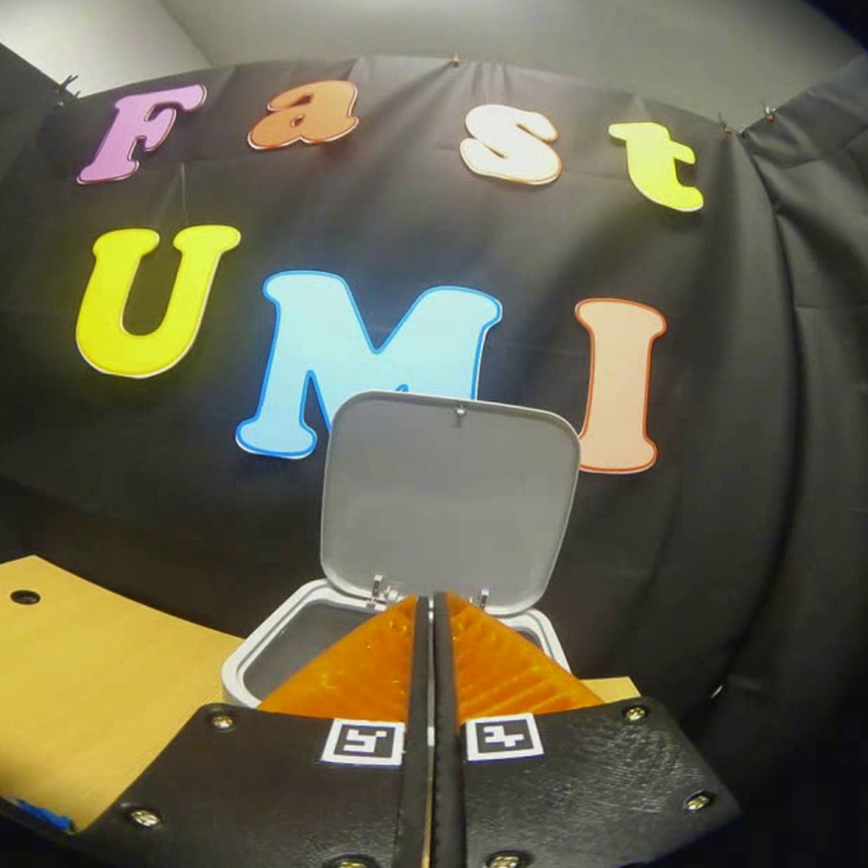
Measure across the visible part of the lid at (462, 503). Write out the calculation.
Actual size ≈ 18.8 cm
Edges: (324, 485), (566, 518)
Apparent size = √((566 − 324)² + (518 − 485)²) = 244 px
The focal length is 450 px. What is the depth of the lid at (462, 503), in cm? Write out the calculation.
Distance from the camera = focal length × actual size / apparent size = 450 × 18.8 / 244 = 34.7 cm
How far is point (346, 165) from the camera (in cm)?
62.0
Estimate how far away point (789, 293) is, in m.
0.605
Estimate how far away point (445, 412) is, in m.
0.313
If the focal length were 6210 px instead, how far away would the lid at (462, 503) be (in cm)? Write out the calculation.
Distance from the camera = focal length × actual size / apparent size = 6210 × 18.8 / 244 = 478.5 cm
